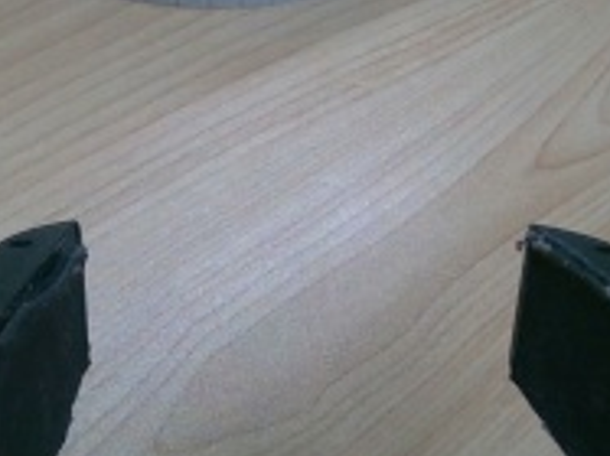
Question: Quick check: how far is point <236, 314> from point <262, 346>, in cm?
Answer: 1.0 cm

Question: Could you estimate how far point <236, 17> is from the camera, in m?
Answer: 0.221 m

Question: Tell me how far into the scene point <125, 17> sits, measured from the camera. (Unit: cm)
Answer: 21.4 cm

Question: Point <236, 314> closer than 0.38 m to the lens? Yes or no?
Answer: Yes

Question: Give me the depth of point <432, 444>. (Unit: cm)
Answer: 14.9 cm

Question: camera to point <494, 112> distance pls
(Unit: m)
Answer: 0.212 m

